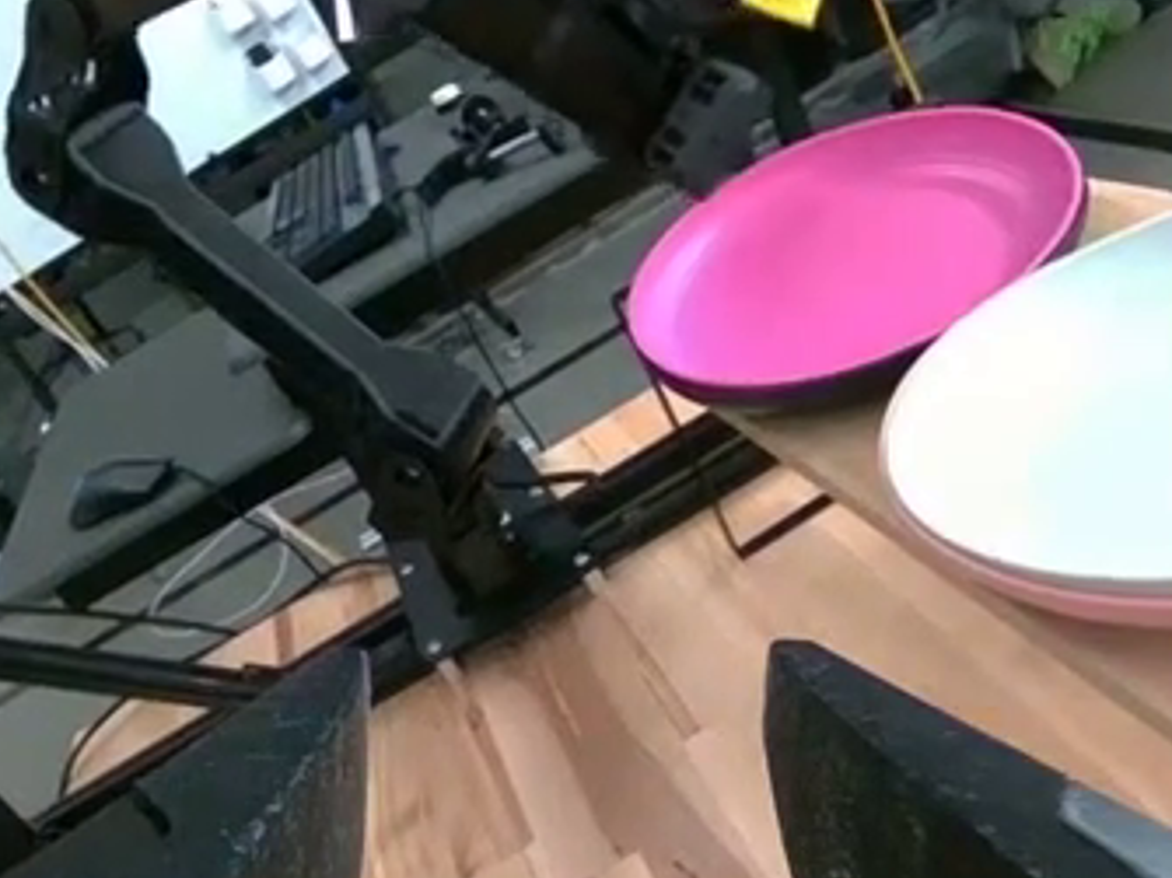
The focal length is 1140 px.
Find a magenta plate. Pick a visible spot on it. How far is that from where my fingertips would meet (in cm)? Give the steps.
Where the fingertips would meet: pixel (573, 690), depth ≈ 10.9 cm
Magenta plate: pixel (816, 271), depth ≈ 55.0 cm
Ahead = object depth − fingertip depth = 55.0 − 10.9 = 44.1 cm
Right of the fingertips ≈ 16.1 cm
Down from the fingertips ≈ -12.8 cm
Distance = √(ahead² + right² + down²) = √(44.1² + 16.1² + (-12.8)²) = 48.7 cm
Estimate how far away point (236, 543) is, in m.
1.072
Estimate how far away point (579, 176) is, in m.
0.984
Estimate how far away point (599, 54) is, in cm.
49.9
